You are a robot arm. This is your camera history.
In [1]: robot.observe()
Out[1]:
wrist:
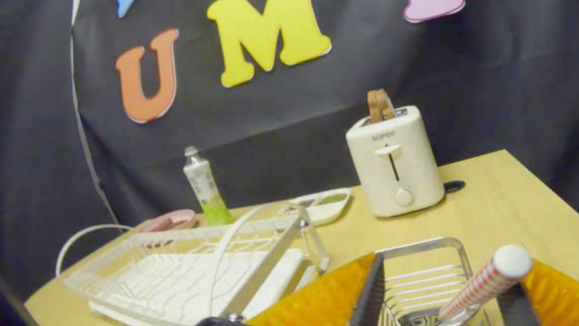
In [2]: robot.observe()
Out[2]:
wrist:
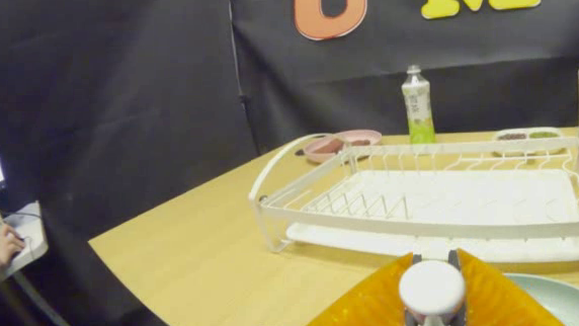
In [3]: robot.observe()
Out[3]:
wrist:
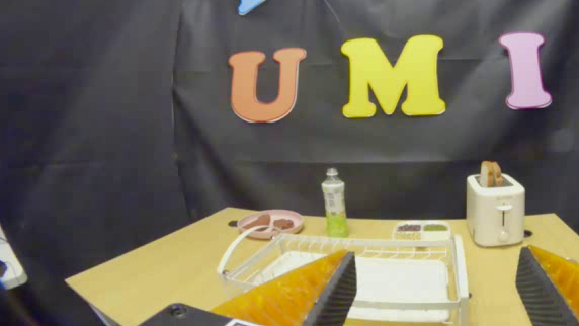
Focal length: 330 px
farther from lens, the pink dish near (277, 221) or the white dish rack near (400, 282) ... the pink dish
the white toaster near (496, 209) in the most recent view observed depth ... 620 millimeters
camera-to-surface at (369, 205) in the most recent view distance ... 1086 millimeters
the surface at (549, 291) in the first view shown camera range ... 82 millimeters
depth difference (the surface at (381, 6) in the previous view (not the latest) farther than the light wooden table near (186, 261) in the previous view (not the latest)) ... 411 millimeters
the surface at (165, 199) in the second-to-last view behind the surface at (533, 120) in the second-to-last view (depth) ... 370 millimeters
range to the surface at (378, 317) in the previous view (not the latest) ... 92 millimeters
